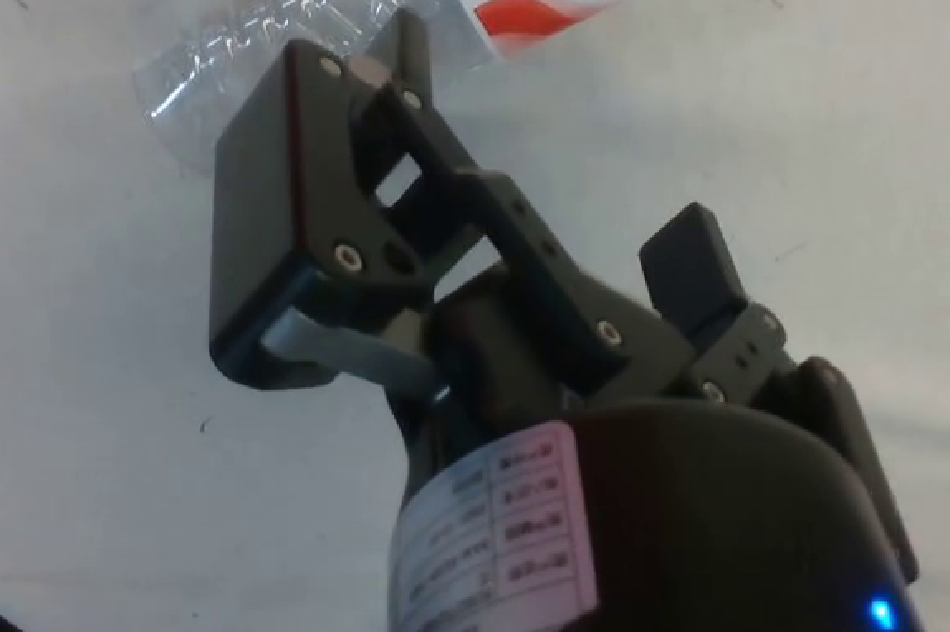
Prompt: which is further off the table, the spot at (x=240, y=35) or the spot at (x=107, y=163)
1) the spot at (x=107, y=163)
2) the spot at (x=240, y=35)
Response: 2

